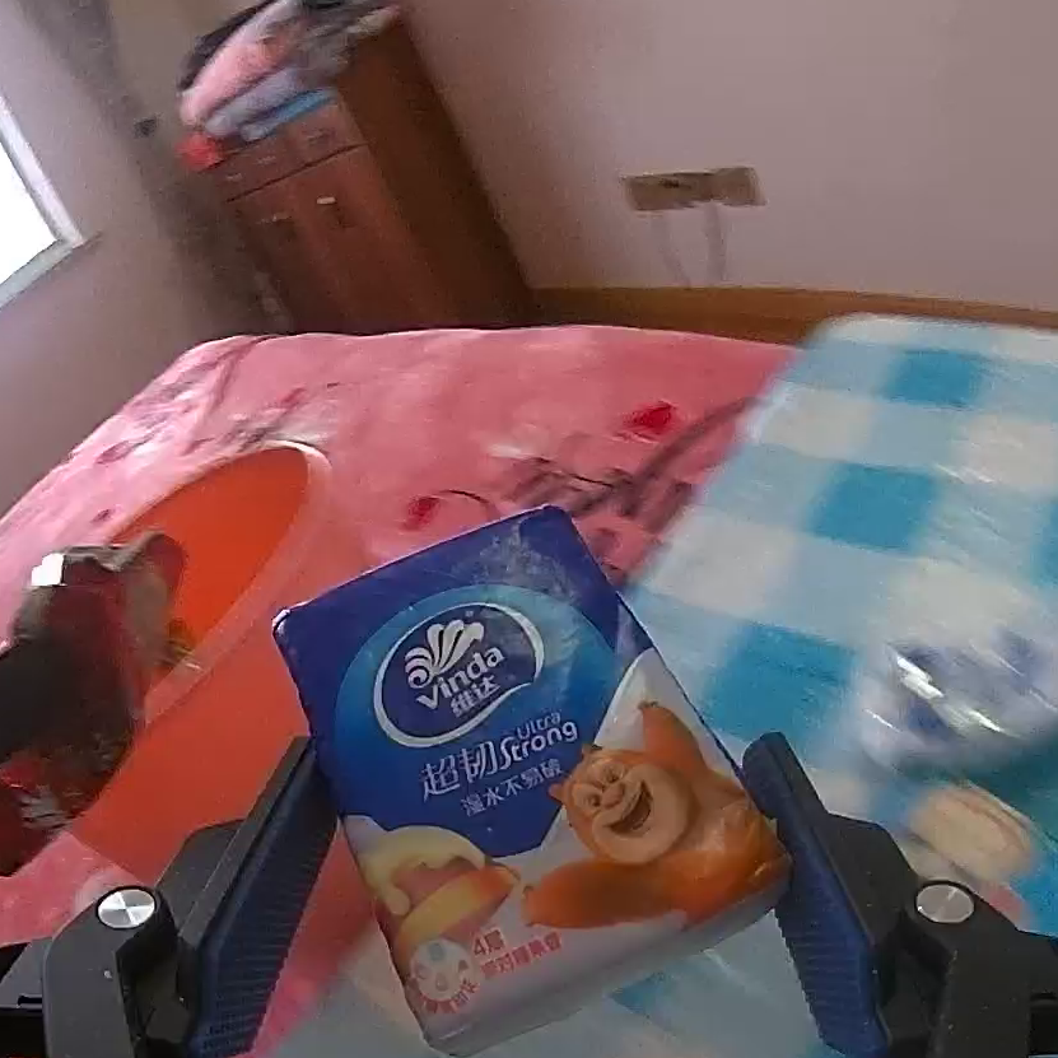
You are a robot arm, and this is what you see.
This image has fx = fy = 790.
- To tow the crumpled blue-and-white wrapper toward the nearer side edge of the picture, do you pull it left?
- no
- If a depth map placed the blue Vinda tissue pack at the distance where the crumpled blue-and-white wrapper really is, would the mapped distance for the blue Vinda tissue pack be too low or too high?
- too high
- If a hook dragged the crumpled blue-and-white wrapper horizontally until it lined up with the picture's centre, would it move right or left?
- left
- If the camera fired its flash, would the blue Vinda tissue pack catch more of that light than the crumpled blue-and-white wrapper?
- yes
